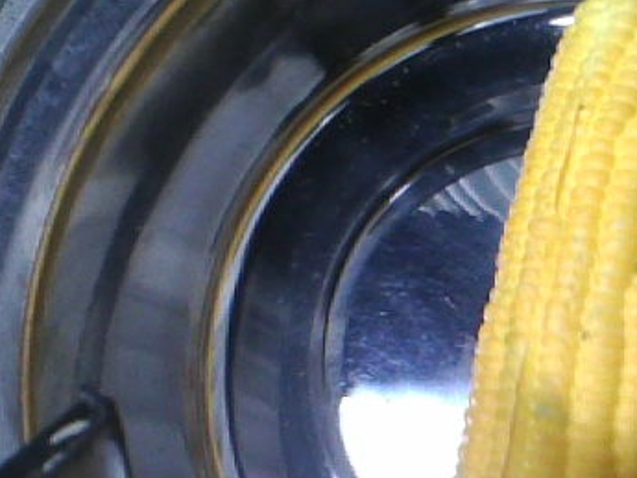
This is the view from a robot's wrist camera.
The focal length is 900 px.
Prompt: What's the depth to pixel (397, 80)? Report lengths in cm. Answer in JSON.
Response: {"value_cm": 25.4}

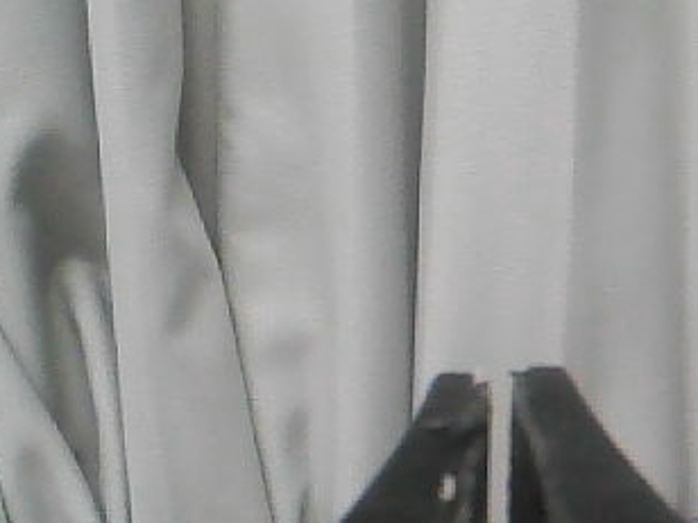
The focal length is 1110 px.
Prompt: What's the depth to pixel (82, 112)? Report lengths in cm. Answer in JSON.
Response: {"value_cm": 60.2}

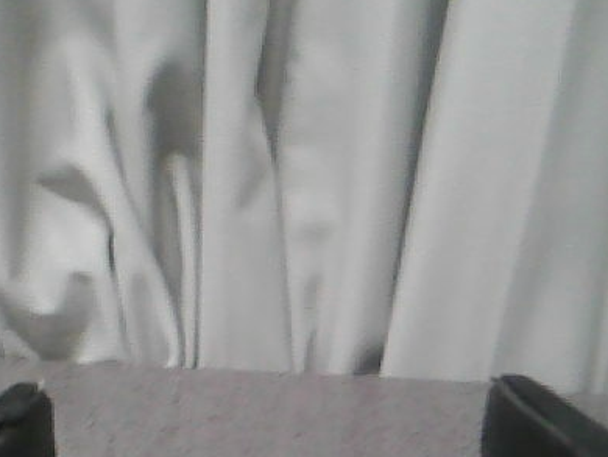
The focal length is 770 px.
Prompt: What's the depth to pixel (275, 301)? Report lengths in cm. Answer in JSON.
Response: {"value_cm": 62.2}

